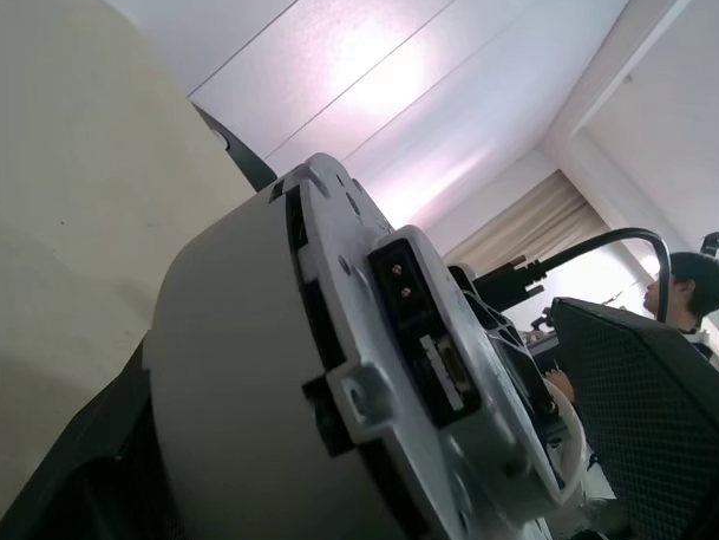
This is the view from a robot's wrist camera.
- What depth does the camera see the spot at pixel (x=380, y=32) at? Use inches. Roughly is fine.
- 40 inches.
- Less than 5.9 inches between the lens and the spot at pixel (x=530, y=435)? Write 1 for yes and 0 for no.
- 1
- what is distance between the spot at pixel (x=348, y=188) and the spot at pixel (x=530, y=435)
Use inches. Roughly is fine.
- 2 inches.
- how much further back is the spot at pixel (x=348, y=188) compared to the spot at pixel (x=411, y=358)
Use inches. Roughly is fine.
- 1 inch.
